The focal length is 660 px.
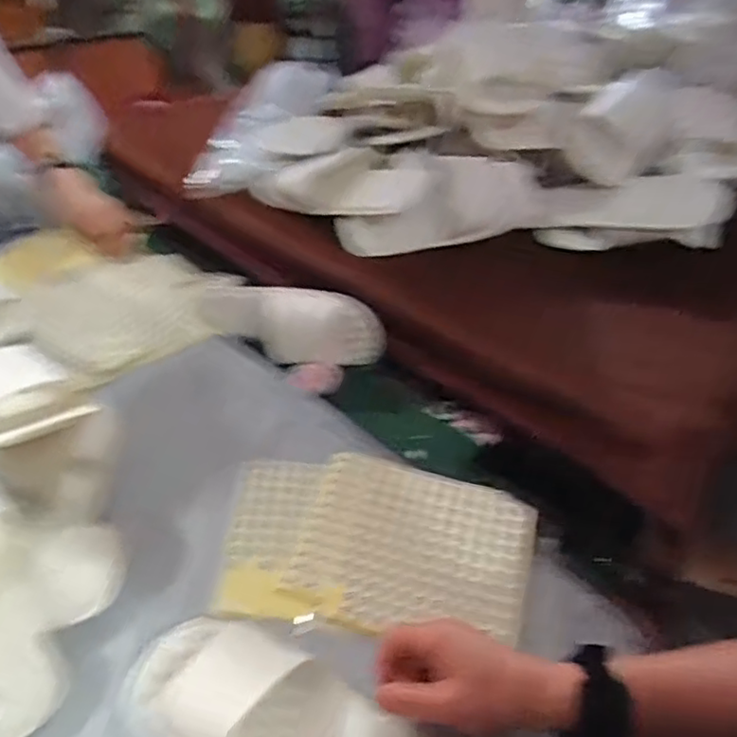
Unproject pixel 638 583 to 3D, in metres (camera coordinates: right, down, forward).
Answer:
(0.232, 0.184, 0.570)

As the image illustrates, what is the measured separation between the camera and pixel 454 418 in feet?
2.40

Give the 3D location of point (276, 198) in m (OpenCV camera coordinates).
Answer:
(-0.123, -0.227, 0.885)

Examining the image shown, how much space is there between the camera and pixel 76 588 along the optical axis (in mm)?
526

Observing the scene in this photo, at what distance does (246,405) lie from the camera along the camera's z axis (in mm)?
766

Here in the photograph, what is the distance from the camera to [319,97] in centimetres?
108.0

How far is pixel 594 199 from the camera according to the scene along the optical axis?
2.773 ft

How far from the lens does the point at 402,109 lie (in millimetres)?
928

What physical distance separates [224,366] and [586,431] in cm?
41.6

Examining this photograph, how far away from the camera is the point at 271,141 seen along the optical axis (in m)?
1.09

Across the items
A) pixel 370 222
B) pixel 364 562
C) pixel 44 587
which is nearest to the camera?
pixel 44 587

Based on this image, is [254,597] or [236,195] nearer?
[254,597]

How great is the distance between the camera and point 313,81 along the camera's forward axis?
1.10m

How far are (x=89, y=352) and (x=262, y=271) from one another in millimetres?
242

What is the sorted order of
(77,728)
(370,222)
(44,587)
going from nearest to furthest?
(77,728)
(44,587)
(370,222)

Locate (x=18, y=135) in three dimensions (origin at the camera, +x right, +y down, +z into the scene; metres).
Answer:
(-0.567, -0.377, 1.075)

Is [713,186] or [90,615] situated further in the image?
[713,186]

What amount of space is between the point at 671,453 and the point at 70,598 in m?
0.52

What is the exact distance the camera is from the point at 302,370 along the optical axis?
2.544 ft

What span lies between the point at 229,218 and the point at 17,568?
1.707 feet

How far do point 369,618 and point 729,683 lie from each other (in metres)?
0.26

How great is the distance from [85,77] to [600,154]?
1.13 m

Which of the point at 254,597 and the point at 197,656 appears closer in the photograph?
the point at 197,656
